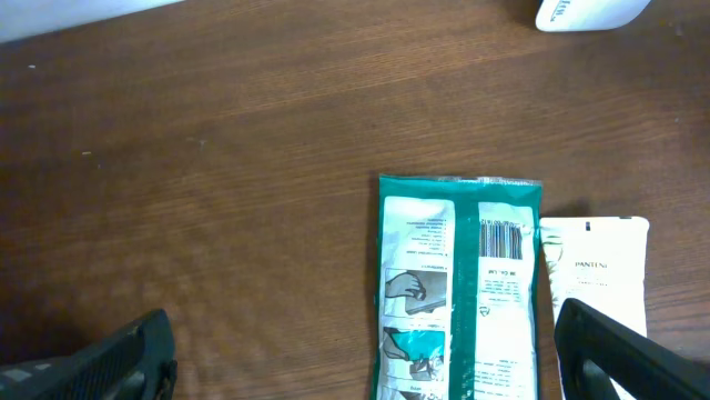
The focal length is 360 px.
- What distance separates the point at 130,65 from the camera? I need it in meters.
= 0.390
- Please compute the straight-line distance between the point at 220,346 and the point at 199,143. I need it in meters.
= 0.197
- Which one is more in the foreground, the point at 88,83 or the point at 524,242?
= point at 524,242
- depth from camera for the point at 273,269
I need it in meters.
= 0.333
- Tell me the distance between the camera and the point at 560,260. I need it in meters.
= 0.290
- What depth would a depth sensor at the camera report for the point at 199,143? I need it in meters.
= 0.364
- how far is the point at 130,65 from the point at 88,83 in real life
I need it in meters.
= 0.051
